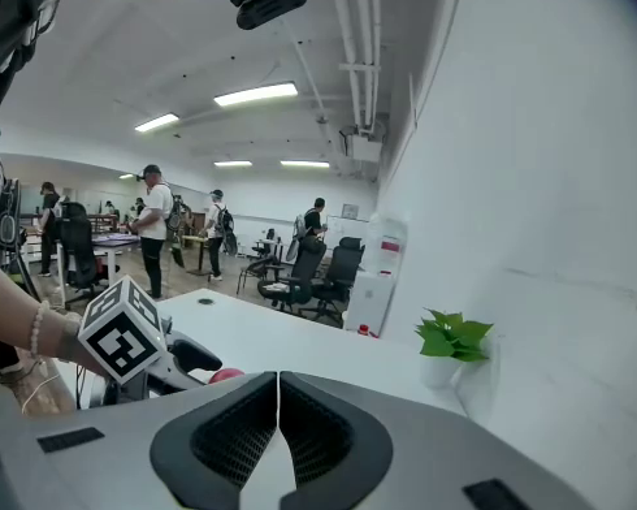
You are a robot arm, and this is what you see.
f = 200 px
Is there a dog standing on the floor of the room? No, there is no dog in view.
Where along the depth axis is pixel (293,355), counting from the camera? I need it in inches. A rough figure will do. 17
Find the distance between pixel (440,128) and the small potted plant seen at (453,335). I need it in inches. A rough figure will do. 42
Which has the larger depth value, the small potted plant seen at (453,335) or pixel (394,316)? pixel (394,316)
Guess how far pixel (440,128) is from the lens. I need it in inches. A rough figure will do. 36
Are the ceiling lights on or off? The ceiling lights are on.
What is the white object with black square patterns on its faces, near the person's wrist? It is a cube covered in black-and-white fiducial markers.
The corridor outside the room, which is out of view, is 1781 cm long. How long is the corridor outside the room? The corridor outside the room is 1781 cm long.
